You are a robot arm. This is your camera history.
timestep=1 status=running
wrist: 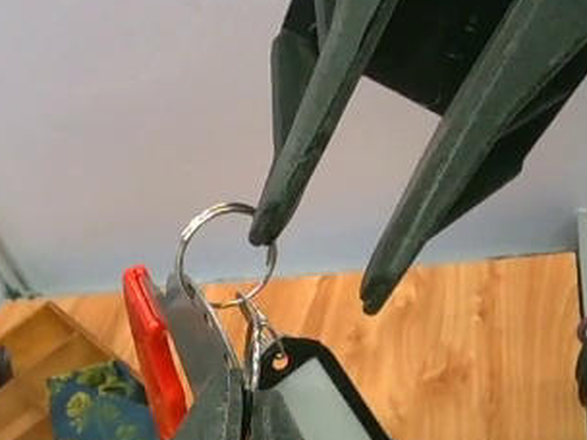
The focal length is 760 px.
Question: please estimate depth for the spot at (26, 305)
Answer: The depth is 97.3cm.

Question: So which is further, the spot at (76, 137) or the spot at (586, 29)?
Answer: The spot at (76, 137), I'd say.

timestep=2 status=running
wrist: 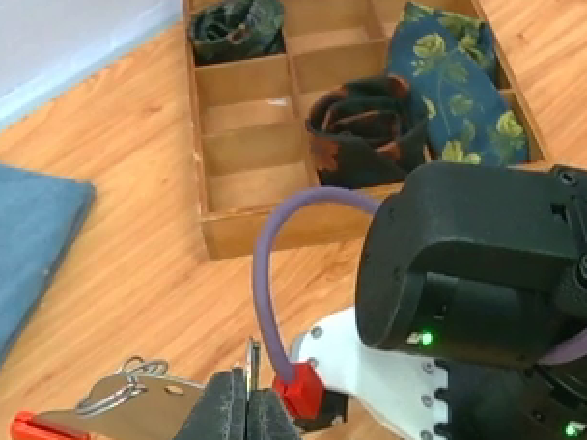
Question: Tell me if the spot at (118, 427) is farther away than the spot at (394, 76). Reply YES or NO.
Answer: NO.

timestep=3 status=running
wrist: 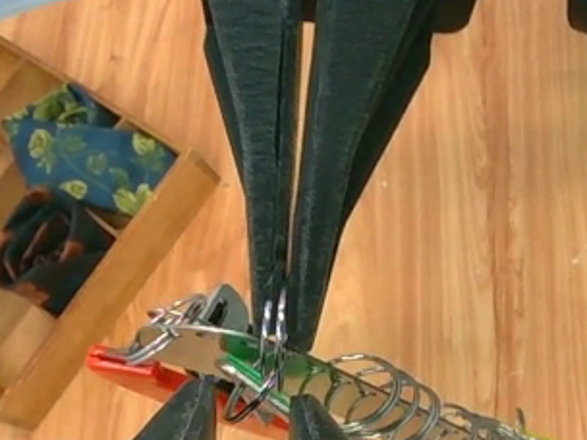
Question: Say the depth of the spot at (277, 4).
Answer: Its depth is about 12.6cm.

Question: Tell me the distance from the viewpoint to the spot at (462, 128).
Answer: Estimated at 55.8cm.

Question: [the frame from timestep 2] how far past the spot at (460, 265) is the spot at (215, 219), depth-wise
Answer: It's 31.3cm farther away.

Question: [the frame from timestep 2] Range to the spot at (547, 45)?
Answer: Close to 72.1cm.

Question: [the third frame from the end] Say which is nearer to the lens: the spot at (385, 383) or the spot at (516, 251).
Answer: The spot at (385, 383).

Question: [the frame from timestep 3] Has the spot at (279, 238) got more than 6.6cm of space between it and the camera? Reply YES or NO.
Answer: YES.

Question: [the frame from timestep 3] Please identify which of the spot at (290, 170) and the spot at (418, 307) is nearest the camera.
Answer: The spot at (290, 170) is the nearer one.

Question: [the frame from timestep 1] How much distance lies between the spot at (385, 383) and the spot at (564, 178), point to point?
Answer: They're about 28.2cm apart.

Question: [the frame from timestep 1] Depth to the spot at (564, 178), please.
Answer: Depth: 77.6cm.

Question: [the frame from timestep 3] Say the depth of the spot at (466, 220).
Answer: 52.3cm from the camera.

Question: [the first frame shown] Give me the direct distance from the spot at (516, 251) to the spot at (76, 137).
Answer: Just about 50.9cm.

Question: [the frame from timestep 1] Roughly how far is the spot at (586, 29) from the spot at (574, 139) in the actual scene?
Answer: Best guess: 64.8cm.

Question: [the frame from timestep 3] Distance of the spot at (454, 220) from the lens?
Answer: Around 52.7cm.

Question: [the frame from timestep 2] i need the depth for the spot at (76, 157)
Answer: That's 67.2cm.

